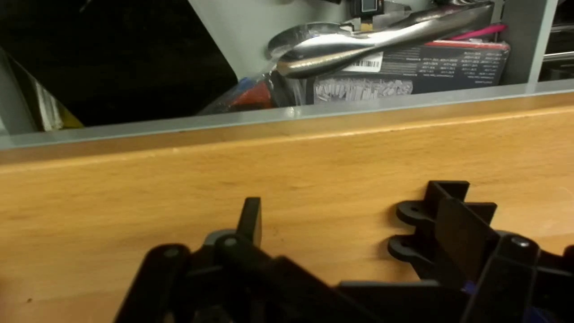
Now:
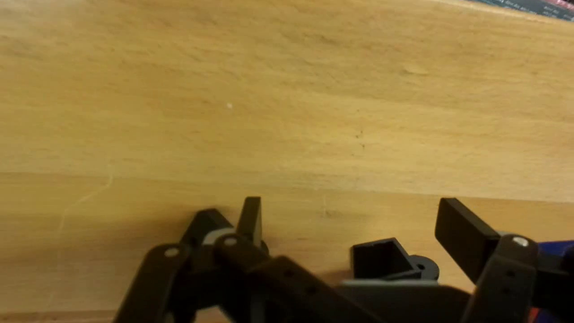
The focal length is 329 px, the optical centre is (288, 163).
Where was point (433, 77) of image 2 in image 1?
[319, 186]
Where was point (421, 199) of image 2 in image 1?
[345, 264]
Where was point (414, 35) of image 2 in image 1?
[293, 164]
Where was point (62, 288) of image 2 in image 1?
out of view
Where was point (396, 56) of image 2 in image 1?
[284, 180]
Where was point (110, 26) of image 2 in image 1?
[83, 210]
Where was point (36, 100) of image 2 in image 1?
[53, 258]
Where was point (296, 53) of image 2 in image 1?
[208, 196]
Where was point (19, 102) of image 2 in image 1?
[44, 261]
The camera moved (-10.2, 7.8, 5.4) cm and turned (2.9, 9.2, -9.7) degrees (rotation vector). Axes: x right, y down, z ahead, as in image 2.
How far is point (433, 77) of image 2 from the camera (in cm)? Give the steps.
Same point in image 1: (319, 186)
Lens distortion: small
With the camera's turn undone = (319, 186) rotated by (-2.9, -9.2, 9.7) degrees = (261, 203)
Parallax in x = 261 − 433 = -172 px
Pixels from centre = 261 − 288 = -27 px
Depth = (focal length × move right − pixels from centre × move ahead) ÷ parallax = (329 × (-10.2) − (-27) × 5.4) ÷ (-172) = (-3355.8 − (-145.8)) ÷ (-172) = -3210 ÷ (-172) = 18.7 cm
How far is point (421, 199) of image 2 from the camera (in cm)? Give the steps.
Same point in image 1: (345, 264)
Lens distortion: small
With the camera's turn undone = (345, 264) rotated by (-2.9, -9.2, 9.7) degrees = (273, 285)
Parallax in x = 273 − 421 = -148 px
Pixels from centre = 273 − 288 = -15 px
Depth = (focal length × move right − pixels from centre × move ahead) ÷ parallax = (329 × (-10.2) − (-15) × 5.4) ÷ (-148) = (-3355.8 − (-81)) ÷ (-148) = -3274.8 ÷ (-148) = 22.1 cm
